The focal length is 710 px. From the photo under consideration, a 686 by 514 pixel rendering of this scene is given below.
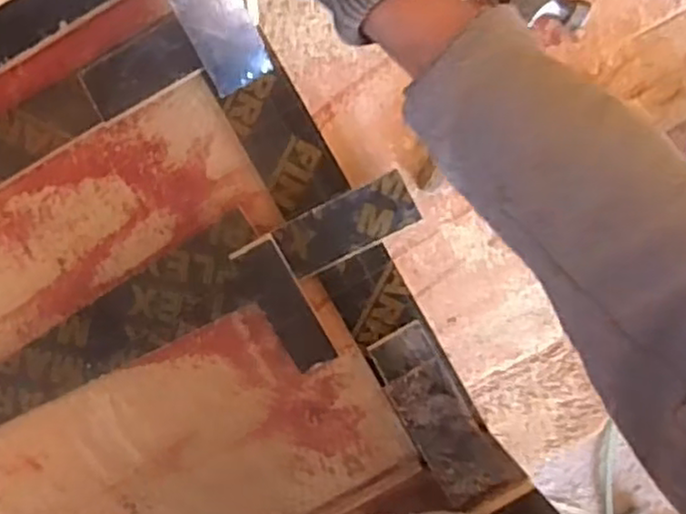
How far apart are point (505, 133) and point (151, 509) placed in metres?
0.634

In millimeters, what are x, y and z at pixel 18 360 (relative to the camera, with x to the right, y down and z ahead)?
(-352, 112, 730)

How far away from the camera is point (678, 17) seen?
0.798 m

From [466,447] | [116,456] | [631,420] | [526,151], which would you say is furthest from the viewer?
[116,456]

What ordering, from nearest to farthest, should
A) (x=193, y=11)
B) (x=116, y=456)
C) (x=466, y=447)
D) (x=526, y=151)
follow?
(x=526, y=151) → (x=193, y=11) → (x=466, y=447) → (x=116, y=456)

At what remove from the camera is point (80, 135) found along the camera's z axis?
745 millimetres

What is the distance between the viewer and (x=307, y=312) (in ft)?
2.512

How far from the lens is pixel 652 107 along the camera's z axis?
2.665ft

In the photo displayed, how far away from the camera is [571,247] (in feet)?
1.150

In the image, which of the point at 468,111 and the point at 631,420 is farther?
the point at 631,420

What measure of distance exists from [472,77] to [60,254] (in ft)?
1.857

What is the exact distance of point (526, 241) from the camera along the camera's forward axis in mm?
365

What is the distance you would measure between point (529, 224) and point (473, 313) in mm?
463

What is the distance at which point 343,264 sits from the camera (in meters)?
0.778

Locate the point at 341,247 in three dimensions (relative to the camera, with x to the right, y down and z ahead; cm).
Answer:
(-0.3, -1.0, 76.5)

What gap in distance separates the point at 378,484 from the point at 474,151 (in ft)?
1.813

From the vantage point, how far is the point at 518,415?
0.823 meters

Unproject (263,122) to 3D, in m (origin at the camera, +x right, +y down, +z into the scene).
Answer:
(-0.086, -0.144, 0.753)

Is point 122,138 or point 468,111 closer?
point 468,111

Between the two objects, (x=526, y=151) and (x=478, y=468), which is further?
(x=478, y=468)

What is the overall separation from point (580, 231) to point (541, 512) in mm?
369

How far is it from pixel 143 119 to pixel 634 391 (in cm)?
57.0

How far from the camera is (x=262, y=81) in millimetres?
747
